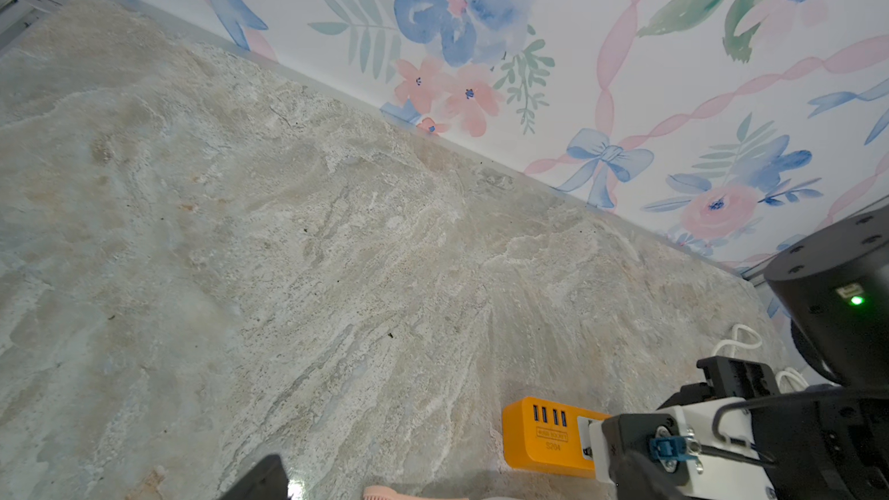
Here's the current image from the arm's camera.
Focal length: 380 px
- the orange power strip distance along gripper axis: 16.8 centimeters
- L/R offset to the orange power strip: right 7.4 centimeters
